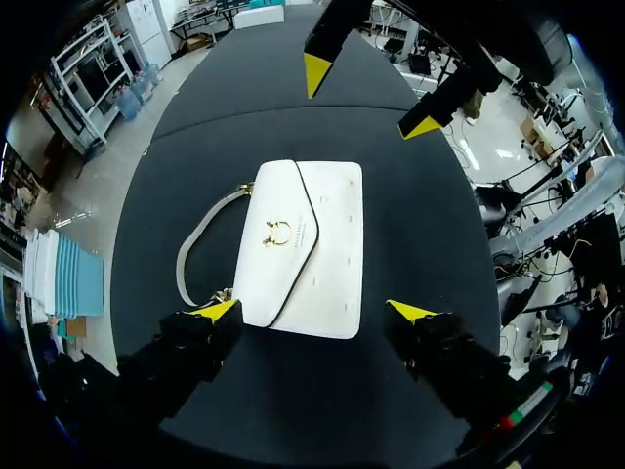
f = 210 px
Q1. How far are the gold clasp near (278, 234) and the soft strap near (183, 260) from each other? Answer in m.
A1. 0.167 meters

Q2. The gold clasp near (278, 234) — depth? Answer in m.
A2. 0.218 meters

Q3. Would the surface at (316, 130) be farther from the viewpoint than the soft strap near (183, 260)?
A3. yes

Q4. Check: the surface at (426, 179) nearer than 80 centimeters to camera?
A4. yes

